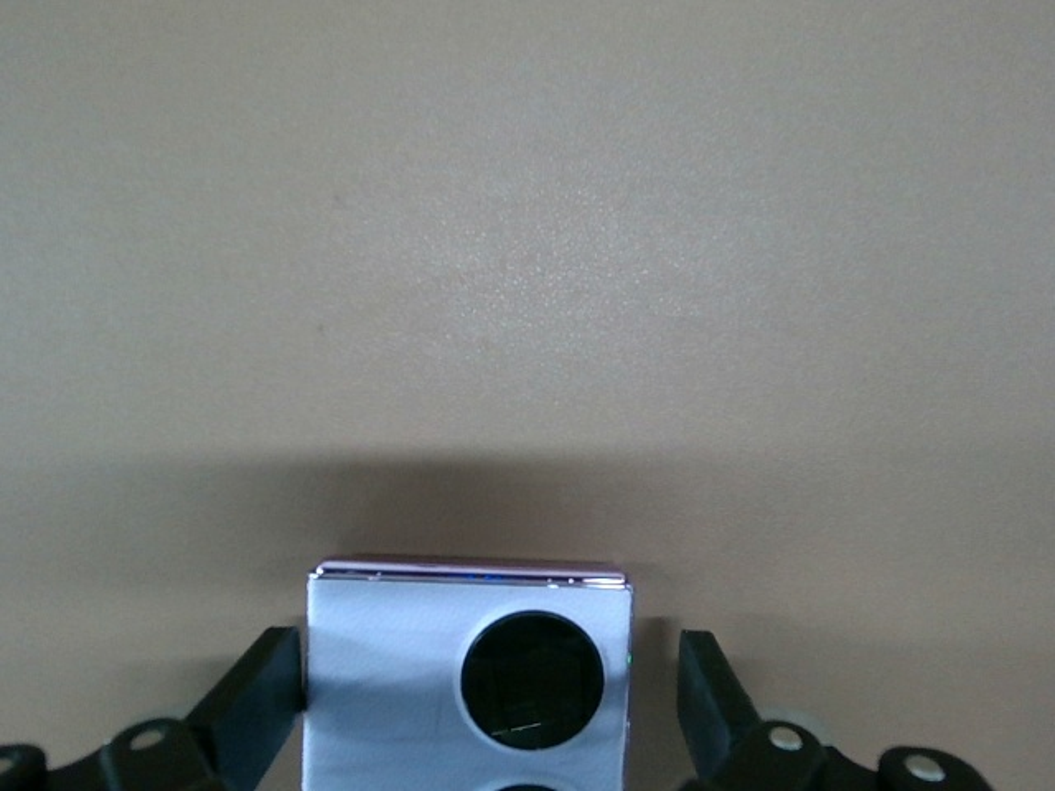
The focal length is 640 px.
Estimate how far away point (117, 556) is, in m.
0.15
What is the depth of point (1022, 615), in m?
0.16
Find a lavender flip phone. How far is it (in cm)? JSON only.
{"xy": [470, 676], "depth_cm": 14.3}
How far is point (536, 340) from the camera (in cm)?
15.7
